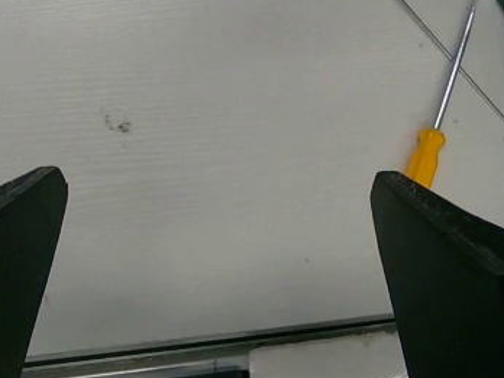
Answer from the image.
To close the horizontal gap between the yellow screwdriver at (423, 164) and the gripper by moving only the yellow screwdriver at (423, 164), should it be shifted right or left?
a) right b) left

b) left

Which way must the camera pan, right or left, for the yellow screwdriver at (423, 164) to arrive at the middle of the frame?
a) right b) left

a) right

